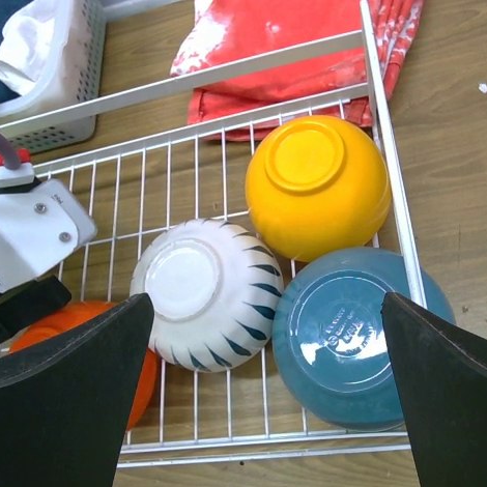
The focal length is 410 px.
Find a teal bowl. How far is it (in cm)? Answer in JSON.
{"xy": [327, 332], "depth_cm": 23.3}
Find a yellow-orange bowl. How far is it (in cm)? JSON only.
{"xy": [318, 194], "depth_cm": 26.4}
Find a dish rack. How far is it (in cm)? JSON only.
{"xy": [141, 185], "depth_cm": 42.0}
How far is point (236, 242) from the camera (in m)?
0.27
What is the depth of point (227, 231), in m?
0.27
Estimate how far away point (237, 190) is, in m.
0.39
